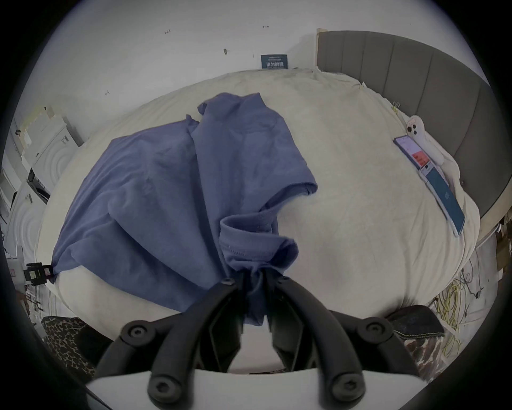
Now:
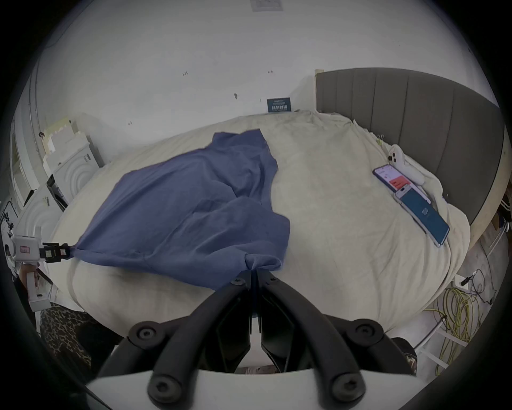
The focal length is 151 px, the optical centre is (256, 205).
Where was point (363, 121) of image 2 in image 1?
[374, 85]
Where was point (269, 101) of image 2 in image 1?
[263, 57]
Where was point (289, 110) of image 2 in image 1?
[285, 67]
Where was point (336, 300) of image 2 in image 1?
[375, 299]
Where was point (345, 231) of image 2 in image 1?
[380, 209]
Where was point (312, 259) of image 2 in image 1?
[349, 248]
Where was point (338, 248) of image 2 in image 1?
[376, 233]
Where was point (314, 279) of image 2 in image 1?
[353, 275]
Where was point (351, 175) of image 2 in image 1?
[374, 140]
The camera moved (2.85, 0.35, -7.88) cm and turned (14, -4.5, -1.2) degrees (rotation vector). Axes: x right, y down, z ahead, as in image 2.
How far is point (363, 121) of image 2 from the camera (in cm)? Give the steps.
Same point in image 1: (374, 85)
Lens distortion: too large to triangulate
Depth by eye ≈ 45.4 cm
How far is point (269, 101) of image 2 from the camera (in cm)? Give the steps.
Same point in image 1: (263, 57)
Lens distortion: too large to triangulate
Depth by eye ≈ 96.2 cm
